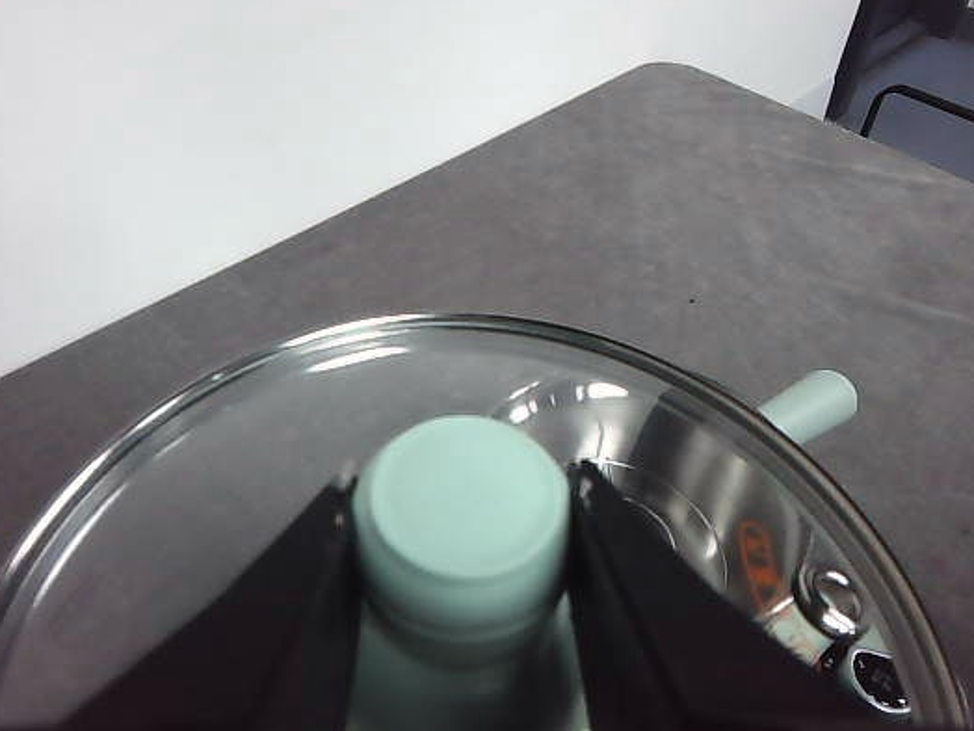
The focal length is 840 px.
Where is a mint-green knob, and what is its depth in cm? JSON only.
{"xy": [463, 501], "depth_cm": 10.9}
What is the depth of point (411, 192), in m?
0.799
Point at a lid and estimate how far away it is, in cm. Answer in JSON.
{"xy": [179, 501], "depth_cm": 15.8}
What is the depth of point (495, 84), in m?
0.842
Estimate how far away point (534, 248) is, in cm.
74.4
